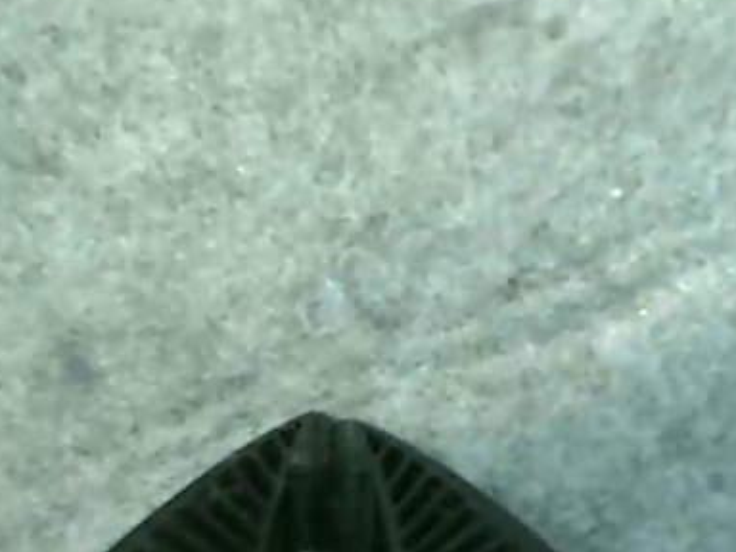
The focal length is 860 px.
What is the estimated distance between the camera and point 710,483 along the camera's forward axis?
11.2cm

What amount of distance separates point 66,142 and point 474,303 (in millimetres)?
61

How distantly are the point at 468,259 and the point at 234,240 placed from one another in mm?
32

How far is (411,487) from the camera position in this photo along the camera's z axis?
10.5 cm

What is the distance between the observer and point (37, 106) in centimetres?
12.4

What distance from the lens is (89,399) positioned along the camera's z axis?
4.89 inches

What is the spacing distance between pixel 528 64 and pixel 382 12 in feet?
0.068

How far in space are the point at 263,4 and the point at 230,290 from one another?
3.9 centimetres

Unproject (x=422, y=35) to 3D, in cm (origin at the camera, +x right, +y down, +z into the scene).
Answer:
(0.7, -3.2, 11.6)

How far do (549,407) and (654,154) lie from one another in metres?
0.036

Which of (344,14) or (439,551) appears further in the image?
(344,14)

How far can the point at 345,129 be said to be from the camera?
0.387 feet

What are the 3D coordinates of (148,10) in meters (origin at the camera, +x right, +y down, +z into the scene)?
(-0.030, -0.037, 0.122)

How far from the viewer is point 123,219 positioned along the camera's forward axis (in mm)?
122

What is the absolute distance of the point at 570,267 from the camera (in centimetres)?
11.4

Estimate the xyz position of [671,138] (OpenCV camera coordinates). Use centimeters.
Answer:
(4.0, -1.8, 11.2)

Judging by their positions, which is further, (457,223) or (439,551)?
(457,223)

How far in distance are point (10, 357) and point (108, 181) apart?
2.9 centimetres

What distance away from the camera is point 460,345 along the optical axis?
117mm

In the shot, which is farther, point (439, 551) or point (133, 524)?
point (133, 524)

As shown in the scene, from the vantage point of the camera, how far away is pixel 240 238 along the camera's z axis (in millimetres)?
120
